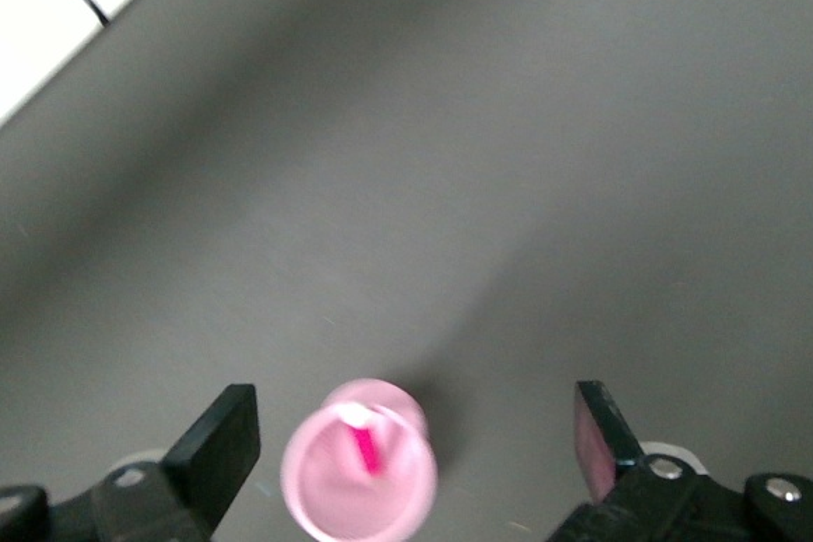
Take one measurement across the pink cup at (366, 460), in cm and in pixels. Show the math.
Physical size ≈ 9.6 cm
Edge pixels: (283, 460), (434, 460)
Size in pixels = 434 - 283 = 151 px
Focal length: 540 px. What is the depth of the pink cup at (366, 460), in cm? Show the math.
Depth = focal length * physical size / size in pixels = 540 * 9.6 / 151 = 34.3 cm
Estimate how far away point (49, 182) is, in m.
0.442
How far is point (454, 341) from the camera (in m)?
0.443
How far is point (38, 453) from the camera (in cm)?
41.2
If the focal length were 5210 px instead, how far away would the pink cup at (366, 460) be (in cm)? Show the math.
Depth = focal length * physical size / size in pixels = 5210 * 9.6 / 151 = 331.2 cm
